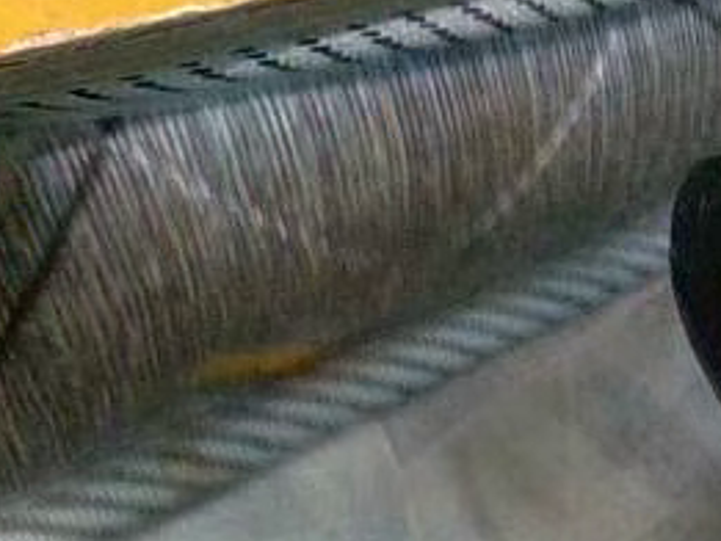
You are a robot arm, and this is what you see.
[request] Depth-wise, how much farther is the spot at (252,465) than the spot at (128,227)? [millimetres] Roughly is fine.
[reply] 34
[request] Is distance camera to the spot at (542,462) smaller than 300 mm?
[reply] no
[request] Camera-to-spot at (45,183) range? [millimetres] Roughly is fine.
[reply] 99
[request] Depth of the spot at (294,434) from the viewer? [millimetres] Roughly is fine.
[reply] 138
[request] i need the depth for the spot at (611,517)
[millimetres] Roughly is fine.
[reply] 651
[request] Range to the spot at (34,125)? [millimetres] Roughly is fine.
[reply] 95
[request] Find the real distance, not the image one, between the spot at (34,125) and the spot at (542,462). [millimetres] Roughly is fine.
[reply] 574
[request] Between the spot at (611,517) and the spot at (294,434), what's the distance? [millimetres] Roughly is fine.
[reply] 545
